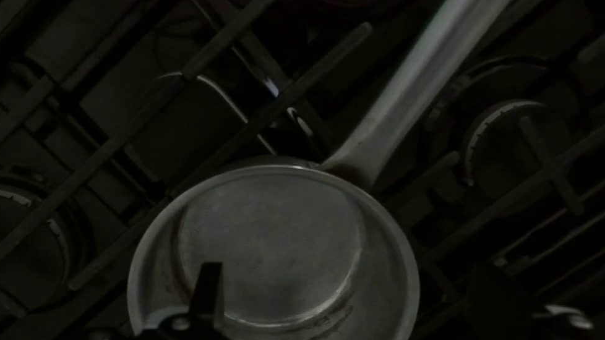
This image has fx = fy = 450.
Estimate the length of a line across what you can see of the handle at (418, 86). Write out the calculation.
Physical size ≈ 2.0 cm
Edges: (397, 70), (433, 97)
Size in pixels = √((433 - 397)² + (97 - 70)²) = 45 px
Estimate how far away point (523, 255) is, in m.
0.336
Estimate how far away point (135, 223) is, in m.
0.314
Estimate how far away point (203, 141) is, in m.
0.304
